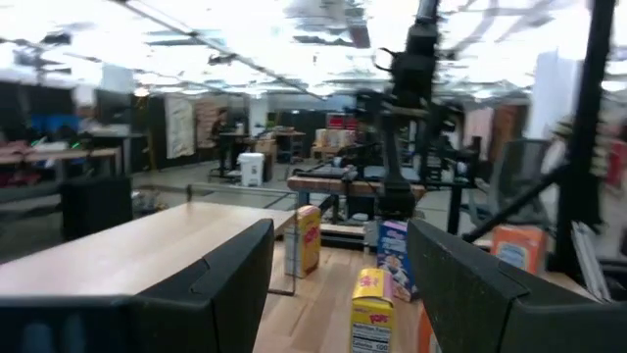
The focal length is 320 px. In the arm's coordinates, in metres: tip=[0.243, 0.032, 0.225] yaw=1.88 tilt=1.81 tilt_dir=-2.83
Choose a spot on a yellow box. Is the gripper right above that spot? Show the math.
Yellow box: at (373, 304)
Going straight down, the gripper lands: below the picture
Gap right in the picture ≈ 0.048 m
Gap up in the picture ≈ 0.177 m
Picture right, in the arm's axes = (cos(yaw), sin(yaw)) = (cos(1.88), sin(1.88)) = (-0.304, 0.953)
Picture up, in the arm's axes = (-sin(yaw), cos(yaw)) = (-0.953, -0.304)
Move = gap right · picture right + gap up · picture up = 0.048 · (-0.304, 0.953) + 0.177 · (-0.953, -0.304) = (-0.183, -0.008) m
New position = tip + move = (0.243, 0.032) + (-0.183, -0.008) = (0.060, 0.024) m
Distance to move = √((-0.183)² + (-0.008)²) = 0.183 m
Lined up (within 0.02 m)? 0.183 ≥ 0.02, so no
